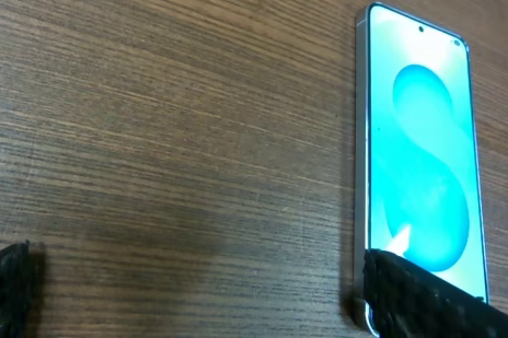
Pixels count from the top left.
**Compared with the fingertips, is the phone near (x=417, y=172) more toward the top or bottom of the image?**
Top

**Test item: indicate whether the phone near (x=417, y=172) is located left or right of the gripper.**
Right

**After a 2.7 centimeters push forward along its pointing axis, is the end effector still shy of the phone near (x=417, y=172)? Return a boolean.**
True

